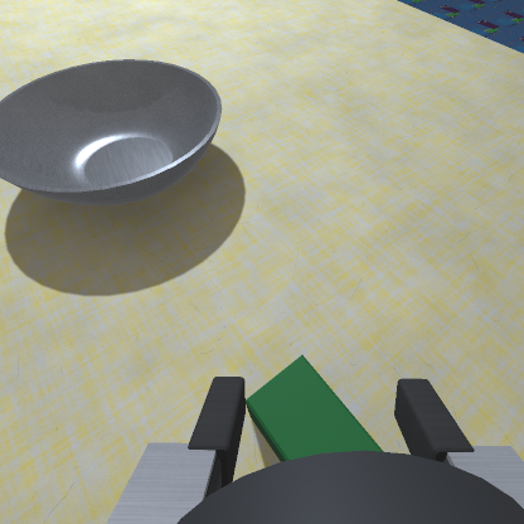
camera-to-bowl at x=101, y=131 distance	27.4cm
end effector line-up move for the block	left: 0.3cm, down: 2.5cm
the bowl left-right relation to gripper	left
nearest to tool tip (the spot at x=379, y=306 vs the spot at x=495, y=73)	the spot at x=379, y=306
